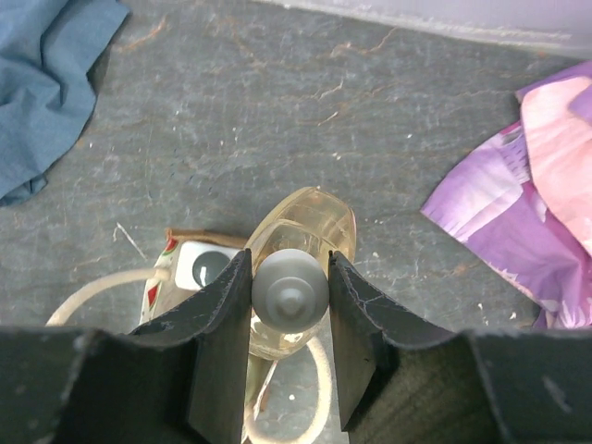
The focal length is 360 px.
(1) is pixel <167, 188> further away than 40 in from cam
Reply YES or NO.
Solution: NO
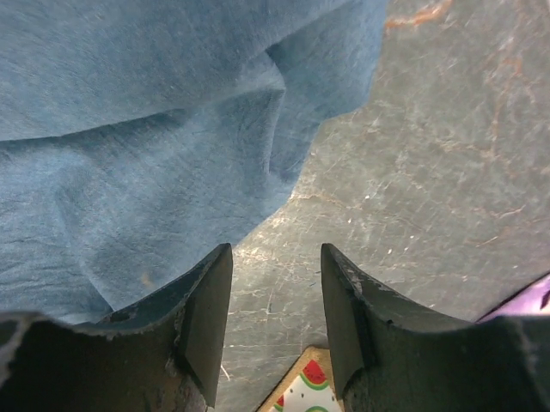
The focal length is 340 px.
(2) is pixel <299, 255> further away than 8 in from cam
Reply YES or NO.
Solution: YES
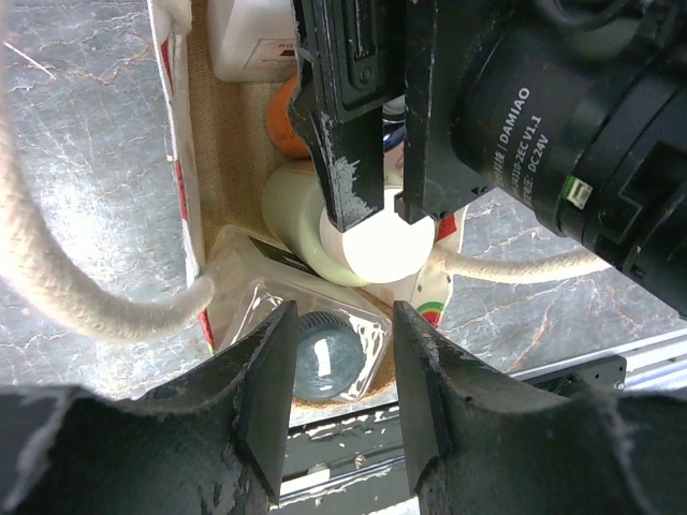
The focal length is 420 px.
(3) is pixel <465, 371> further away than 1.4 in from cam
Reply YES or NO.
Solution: YES
